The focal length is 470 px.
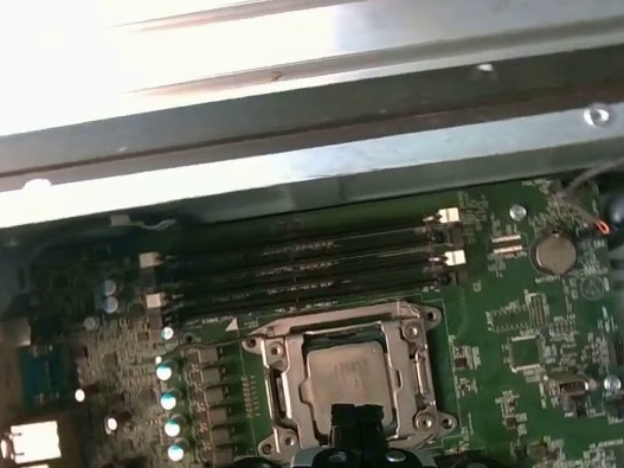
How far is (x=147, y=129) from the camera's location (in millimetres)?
95

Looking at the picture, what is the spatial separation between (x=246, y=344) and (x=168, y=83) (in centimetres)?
15.5

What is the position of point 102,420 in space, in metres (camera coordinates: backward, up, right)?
(-0.244, -0.097, -0.109)

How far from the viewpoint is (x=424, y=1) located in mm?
269

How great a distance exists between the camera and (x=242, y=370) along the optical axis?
242mm

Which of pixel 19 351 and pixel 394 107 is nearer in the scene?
pixel 394 107

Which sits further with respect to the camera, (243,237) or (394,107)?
(243,237)

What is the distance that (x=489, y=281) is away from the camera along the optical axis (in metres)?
0.239

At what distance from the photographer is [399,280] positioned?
0.239 m

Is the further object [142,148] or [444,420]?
[444,420]

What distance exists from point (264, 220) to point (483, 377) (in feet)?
0.455

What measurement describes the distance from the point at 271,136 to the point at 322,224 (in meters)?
0.148

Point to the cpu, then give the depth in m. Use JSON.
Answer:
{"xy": [346, 374], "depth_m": 0.232}

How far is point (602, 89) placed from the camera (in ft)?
0.307

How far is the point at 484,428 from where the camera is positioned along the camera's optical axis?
0.236 metres

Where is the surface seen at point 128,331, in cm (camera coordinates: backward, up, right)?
(-24.5, -5.1, -9.5)

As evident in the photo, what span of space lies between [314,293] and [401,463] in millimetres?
136

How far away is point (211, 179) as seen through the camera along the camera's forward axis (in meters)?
0.096
